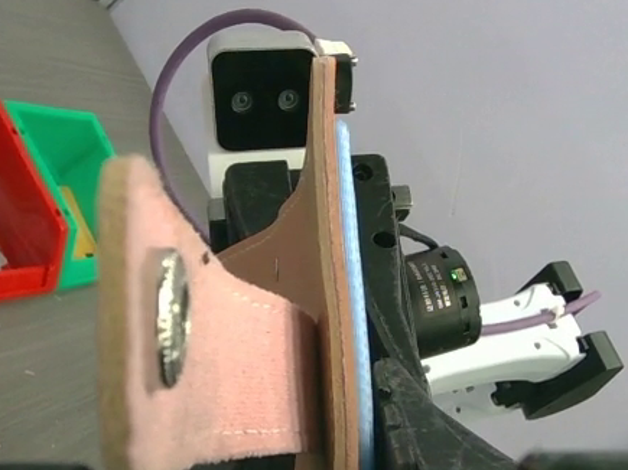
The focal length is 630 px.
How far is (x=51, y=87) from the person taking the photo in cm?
81.5

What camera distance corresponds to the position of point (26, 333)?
0.59m

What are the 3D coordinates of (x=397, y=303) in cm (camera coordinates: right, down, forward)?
(2.5, 2.1, 18.5)

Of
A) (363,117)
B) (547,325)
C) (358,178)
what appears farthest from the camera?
(363,117)

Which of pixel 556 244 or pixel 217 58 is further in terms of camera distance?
pixel 556 244

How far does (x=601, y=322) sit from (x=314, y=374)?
2.697 ft

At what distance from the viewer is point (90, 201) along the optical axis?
718 mm

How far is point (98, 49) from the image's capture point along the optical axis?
0.96 m

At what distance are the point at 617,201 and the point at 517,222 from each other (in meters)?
0.13

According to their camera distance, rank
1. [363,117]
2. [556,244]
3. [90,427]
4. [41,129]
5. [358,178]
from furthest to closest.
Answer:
1. [363,117]
2. [556,244]
3. [41,129]
4. [90,427]
5. [358,178]

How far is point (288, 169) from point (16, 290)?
1.408 feet

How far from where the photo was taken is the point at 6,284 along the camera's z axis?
54.9 cm

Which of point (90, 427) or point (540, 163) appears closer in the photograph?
point (90, 427)

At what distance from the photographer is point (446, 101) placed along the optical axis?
0.88 meters

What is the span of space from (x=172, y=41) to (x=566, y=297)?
2.594 ft

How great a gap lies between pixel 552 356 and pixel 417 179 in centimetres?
50.3

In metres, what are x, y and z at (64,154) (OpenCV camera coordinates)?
(-0.276, -0.088, 0.711)

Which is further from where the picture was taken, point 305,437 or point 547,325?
point 547,325

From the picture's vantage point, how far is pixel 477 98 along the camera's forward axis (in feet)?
2.82

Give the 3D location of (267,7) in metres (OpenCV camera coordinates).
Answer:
(-0.068, -0.338, 0.964)

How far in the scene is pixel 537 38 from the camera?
826 mm

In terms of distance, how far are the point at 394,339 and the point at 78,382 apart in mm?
508

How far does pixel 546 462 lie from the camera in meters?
0.03
